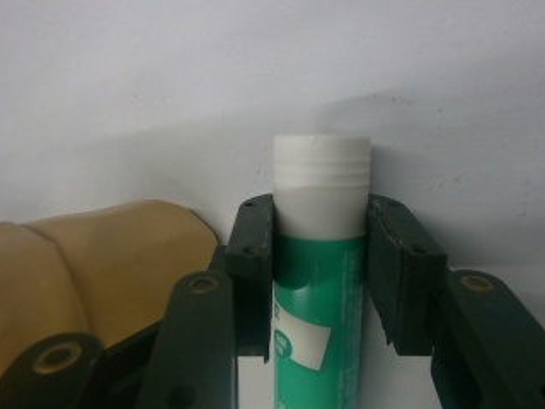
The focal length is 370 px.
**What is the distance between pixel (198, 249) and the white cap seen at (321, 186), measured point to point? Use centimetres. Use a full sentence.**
The direct distance between pixel (198, 249) and the white cap seen at (321, 186) works out to 6.4 cm.

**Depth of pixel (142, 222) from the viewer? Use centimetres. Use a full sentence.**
Relative to the camera, pixel (142, 222) sits at a depth of 12.2 cm.

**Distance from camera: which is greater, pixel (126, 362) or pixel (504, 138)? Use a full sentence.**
From the camera's viewpoint, the farther of pixel (126, 362) and pixel (504, 138) is pixel (504, 138).

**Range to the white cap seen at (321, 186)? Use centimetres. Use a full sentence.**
In camera coordinates, the white cap seen at (321, 186) has a depth of 8.1 cm.

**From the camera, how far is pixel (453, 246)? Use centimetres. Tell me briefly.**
Pixel (453, 246) sits 9.6 cm from the camera.

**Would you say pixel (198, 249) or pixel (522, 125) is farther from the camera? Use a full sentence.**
In terms of distance to the camera, between pixel (198, 249) and pixel (522, 125) the larger belongs to pixel (198, 249).

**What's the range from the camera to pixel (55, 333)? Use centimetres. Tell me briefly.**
Pixel (55, 333) appears at a camera distance of 8.5 cm.

